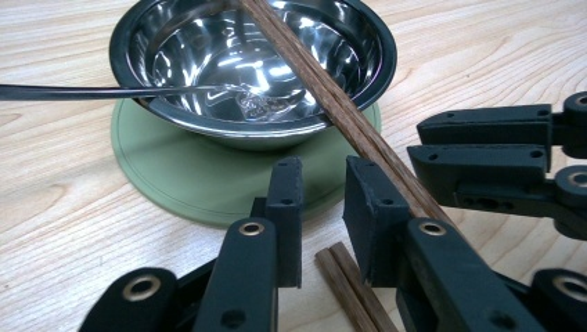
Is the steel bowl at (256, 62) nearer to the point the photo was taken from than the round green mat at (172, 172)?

No

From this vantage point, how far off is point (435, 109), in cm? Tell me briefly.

Estimated at 20.1 cm.

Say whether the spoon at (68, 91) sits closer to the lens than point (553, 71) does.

Yes

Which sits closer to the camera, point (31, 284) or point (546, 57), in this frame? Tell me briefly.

Point (31, 284) is the nearer one.

